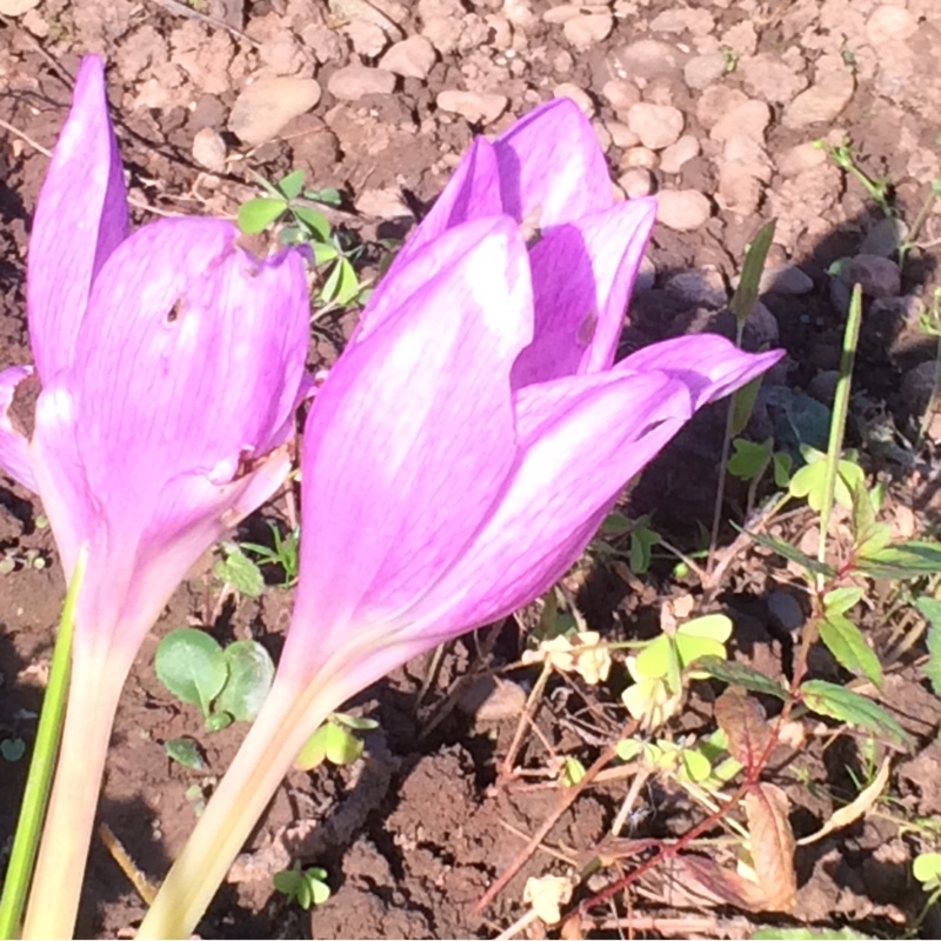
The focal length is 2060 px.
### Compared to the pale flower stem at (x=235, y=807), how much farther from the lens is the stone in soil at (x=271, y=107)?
20.7 cm

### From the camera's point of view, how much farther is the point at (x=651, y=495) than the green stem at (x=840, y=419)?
11.0 cm

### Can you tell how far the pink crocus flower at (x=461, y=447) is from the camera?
23.4 cm

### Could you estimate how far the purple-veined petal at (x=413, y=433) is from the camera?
23.4 cm

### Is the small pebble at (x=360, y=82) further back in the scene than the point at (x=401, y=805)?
Yes

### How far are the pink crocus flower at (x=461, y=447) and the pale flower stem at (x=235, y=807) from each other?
6.0 cm

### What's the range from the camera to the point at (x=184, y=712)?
35.0 cm

